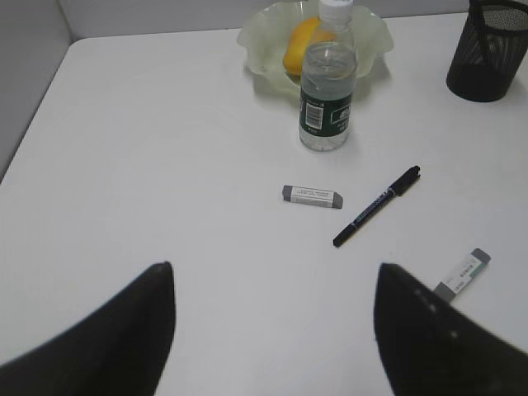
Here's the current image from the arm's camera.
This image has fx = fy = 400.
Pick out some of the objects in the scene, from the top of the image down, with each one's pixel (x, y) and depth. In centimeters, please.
pale green bowl: [266, 35]; 60.8 cm
black mesh pen holder: [492, 45]; 48.3 cm
clear water bottle: [329, 68]; 40.8 cm
black marker pen: [398, 187]; 43.8 cm

